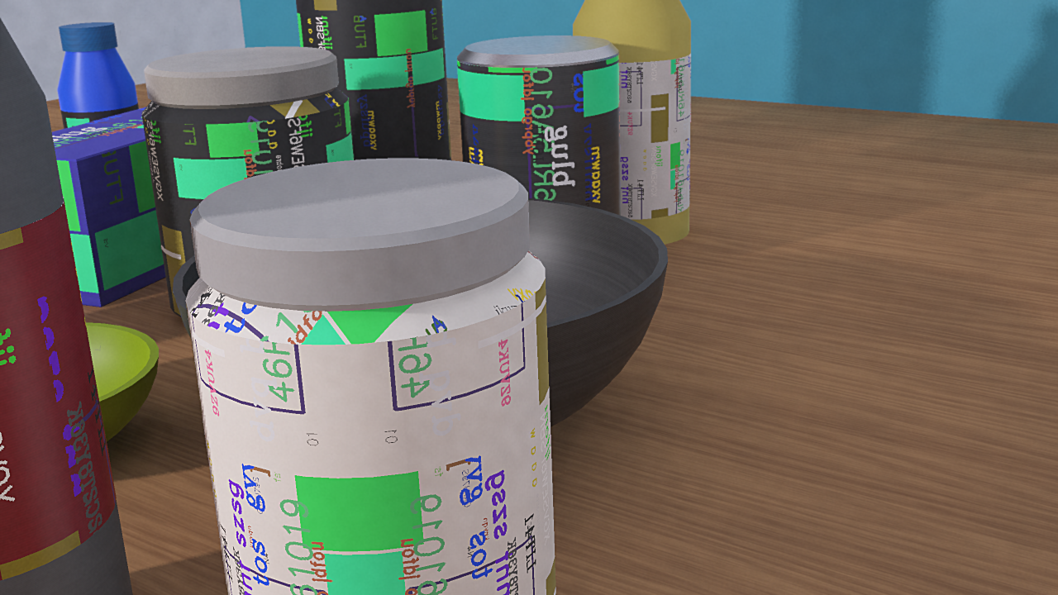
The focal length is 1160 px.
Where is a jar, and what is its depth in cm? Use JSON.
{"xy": [375, 381], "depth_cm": 22.8}
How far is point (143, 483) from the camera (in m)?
0.376
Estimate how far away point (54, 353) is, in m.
0.252
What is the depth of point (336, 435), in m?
0.231
